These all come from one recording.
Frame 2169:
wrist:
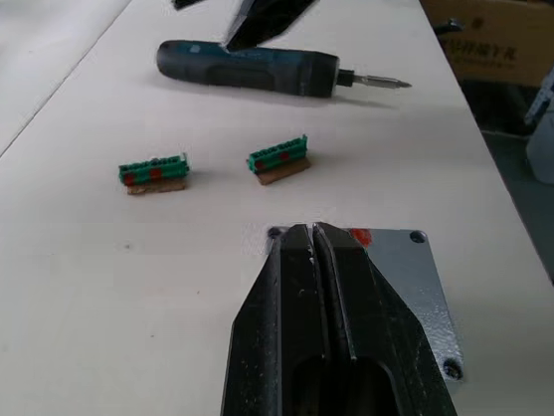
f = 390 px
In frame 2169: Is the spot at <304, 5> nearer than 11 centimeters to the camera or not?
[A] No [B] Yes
[A] No
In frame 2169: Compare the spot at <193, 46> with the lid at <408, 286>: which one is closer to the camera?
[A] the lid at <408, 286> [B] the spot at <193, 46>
[A] the lid at <408, 286>
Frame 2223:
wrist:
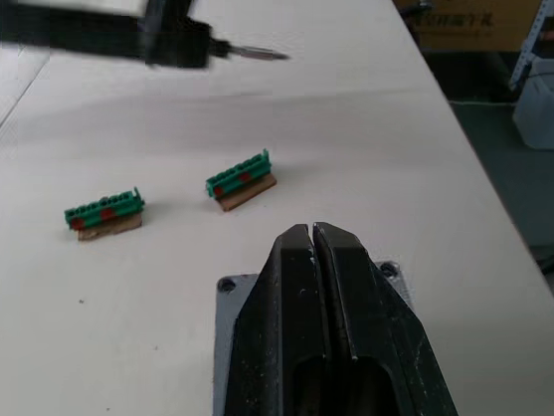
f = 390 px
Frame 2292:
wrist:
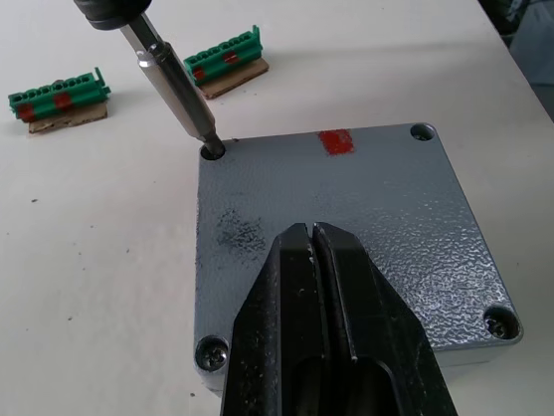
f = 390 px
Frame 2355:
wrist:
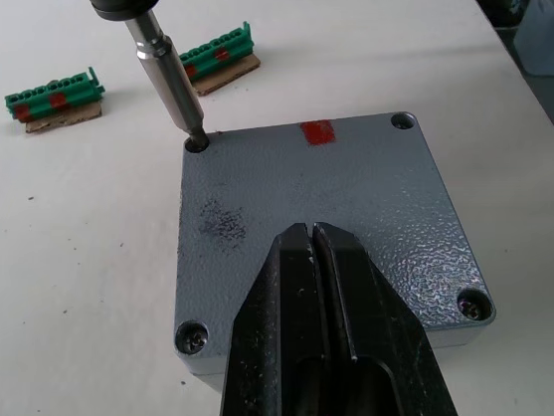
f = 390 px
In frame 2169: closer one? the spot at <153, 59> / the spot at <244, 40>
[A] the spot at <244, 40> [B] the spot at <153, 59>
[A] the spot at <244, 40>
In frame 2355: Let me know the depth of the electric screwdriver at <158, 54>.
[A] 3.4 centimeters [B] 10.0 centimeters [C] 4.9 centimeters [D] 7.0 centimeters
[B] 10.0 centimeters
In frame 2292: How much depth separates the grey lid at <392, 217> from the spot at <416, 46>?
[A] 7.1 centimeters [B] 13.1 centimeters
[B] 13.1 centimeters
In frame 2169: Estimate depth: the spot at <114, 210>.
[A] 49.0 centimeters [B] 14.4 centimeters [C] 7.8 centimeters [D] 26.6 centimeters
[D] 26.6 centimeters
